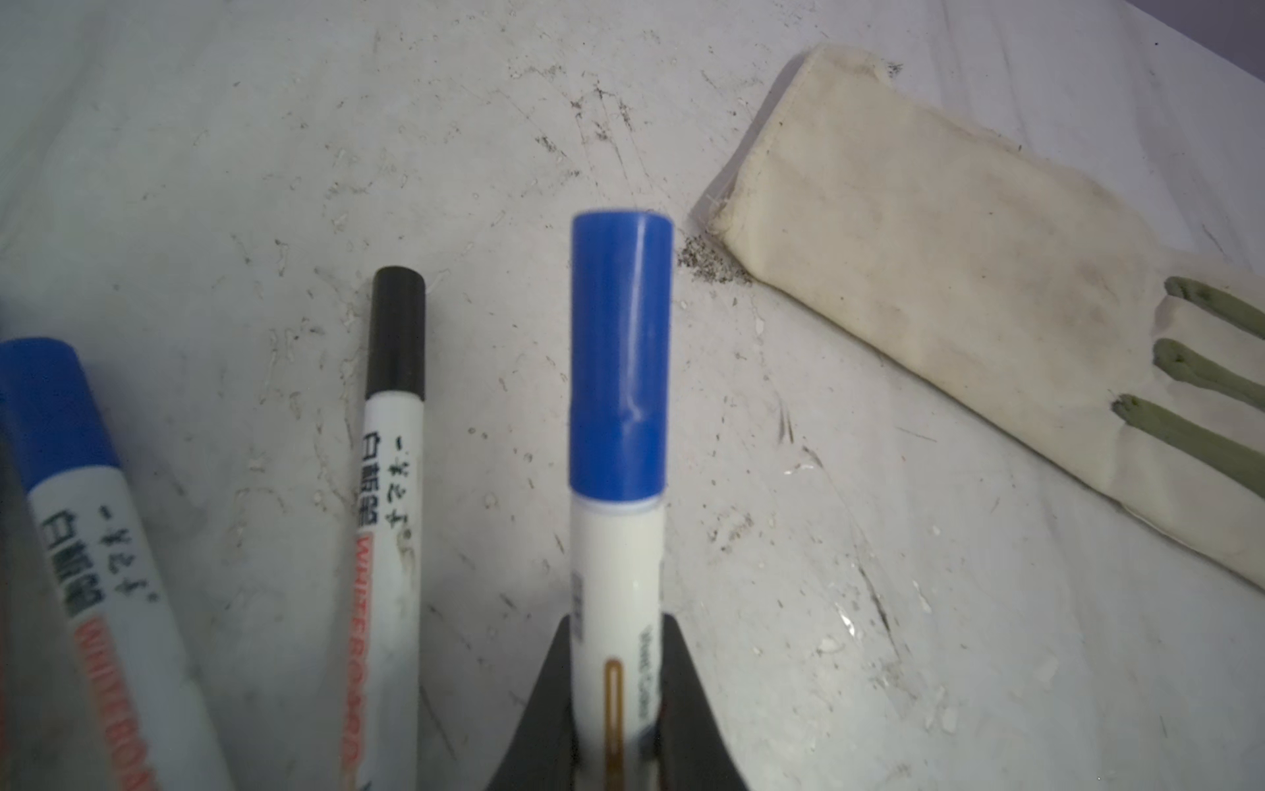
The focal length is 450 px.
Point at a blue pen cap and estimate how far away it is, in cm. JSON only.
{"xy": [621, 242], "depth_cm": 5.2}
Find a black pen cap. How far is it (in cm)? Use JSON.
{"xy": [397, 311], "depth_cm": 11.8}
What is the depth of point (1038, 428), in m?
0.147
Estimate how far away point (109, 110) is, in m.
0.137
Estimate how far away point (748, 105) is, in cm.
18.6
